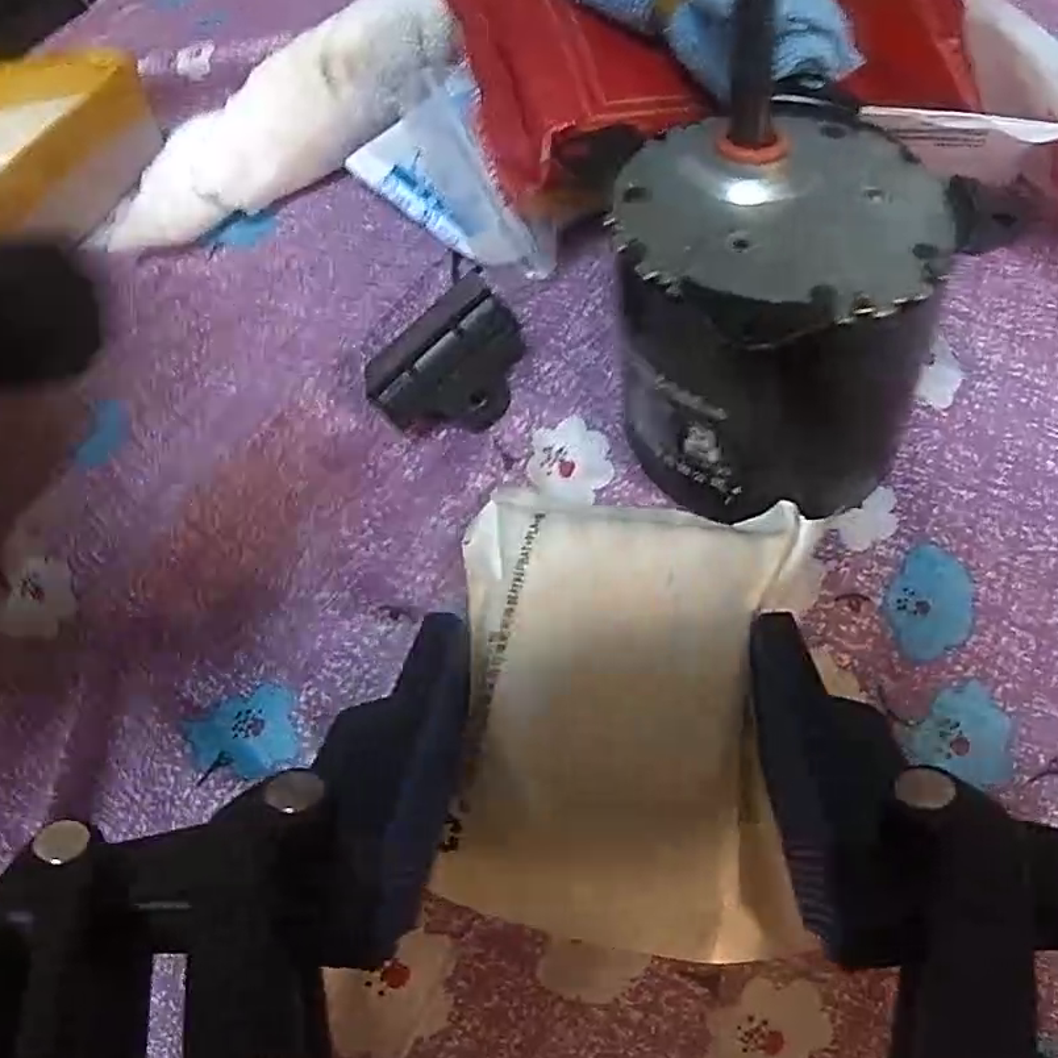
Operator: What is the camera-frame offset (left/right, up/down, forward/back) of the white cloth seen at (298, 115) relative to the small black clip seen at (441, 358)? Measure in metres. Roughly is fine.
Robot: 0.06 metres to the left / 0.08 metres up / 0.05 metres forward
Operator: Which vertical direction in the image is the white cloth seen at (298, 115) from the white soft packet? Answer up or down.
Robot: up
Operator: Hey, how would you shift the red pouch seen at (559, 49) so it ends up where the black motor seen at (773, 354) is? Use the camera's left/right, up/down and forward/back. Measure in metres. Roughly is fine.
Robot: 0.03 metres to the right / 0.07 metres down / 0.05 metres back
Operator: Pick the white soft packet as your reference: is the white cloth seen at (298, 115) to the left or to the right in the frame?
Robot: left
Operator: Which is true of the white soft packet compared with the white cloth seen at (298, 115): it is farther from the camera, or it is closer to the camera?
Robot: closer
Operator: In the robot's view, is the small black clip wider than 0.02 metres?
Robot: yes
